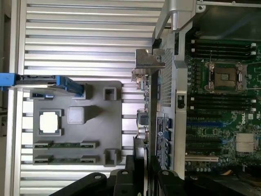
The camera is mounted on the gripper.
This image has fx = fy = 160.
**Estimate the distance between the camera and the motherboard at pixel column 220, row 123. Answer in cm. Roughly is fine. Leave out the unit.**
39

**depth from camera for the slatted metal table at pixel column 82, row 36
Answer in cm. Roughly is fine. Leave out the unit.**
41

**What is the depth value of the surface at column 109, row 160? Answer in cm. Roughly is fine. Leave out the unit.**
38

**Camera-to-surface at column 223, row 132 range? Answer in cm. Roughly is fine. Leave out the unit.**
39

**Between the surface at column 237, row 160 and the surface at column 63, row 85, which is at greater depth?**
surface at column 237, row 160

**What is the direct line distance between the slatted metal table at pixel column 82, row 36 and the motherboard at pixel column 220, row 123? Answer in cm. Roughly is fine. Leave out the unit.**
41

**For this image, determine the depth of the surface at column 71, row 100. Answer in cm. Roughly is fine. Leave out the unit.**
40

